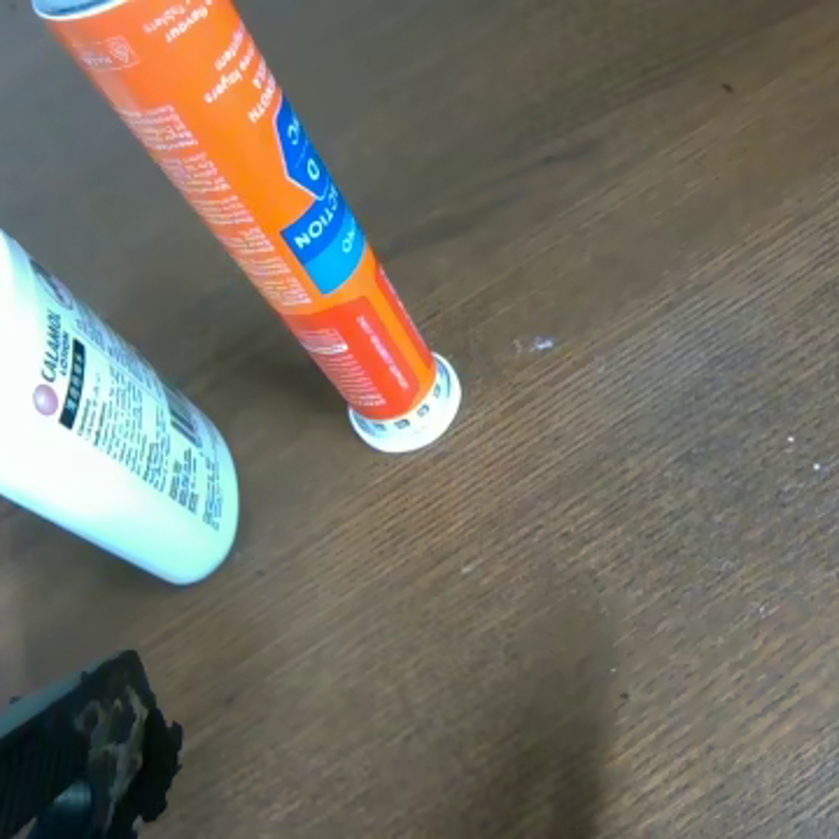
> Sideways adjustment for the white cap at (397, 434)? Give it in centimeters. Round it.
3 left
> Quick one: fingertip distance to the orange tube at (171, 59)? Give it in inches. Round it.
4
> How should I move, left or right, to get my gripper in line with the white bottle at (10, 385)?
left
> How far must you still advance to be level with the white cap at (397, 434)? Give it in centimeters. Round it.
13
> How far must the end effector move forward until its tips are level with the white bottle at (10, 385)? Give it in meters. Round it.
0.07
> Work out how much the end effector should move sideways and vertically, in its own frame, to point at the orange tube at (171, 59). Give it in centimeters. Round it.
6 left; 7 up
